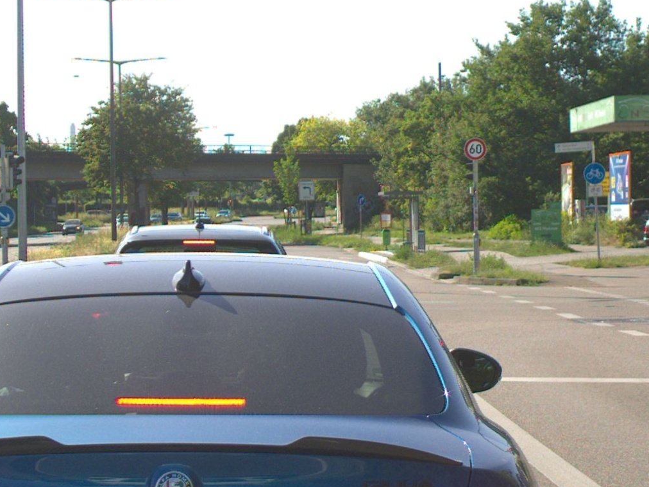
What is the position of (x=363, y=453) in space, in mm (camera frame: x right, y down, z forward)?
(86, 459, 4823)

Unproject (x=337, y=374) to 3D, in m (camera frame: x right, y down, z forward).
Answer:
(0.03, 0.31, 5.16)

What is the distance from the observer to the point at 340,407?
5.03m

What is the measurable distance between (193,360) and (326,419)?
33cm

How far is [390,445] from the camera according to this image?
491 centimetres

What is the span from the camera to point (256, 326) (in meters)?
5.10

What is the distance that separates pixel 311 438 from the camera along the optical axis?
4.86 meters

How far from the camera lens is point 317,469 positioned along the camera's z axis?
15.0 ft

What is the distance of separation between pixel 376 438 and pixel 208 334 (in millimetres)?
485

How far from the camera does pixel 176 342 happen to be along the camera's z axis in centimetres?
508

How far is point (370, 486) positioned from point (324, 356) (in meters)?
0.46

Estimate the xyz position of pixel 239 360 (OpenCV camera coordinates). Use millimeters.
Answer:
(-183, 249, 4719)

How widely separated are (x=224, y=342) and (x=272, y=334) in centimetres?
13

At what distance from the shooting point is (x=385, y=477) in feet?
14.9

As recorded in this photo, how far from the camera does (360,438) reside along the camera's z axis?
16.1 ft

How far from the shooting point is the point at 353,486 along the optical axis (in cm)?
456
